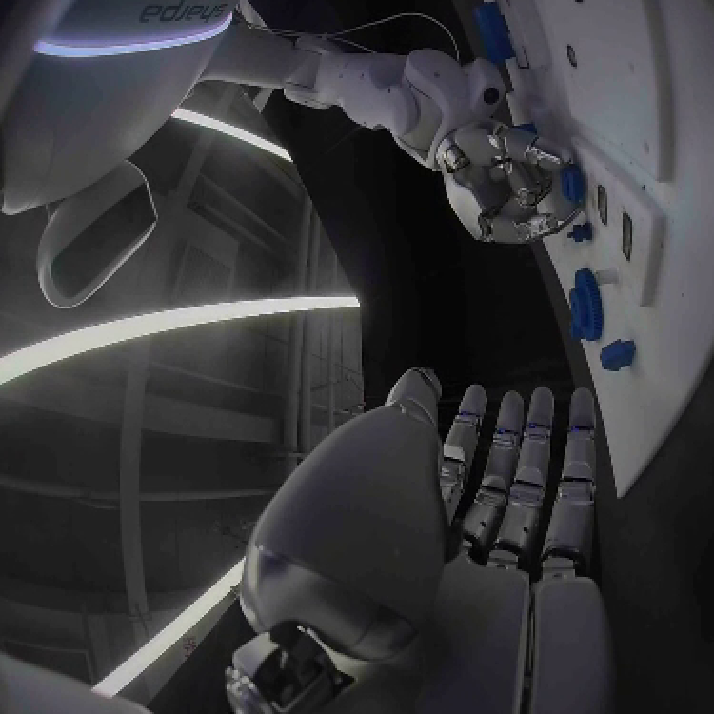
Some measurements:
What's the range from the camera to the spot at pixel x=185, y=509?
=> That's 1.64 metres.
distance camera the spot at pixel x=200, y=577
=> 1.59 metres or so.
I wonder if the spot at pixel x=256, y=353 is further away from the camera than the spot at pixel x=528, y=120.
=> yes
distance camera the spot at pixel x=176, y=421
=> Maybe 1.49 metres.
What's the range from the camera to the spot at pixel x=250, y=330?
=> 2.25 metres, roughly.
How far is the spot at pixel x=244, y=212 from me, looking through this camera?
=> The spot at pixel x=244, y=212 sits about 2.48 metres away.
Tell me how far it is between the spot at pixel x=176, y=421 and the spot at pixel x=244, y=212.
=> About 1.81 metres apart.
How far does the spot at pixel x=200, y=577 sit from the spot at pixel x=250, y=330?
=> About 1.73 metres.
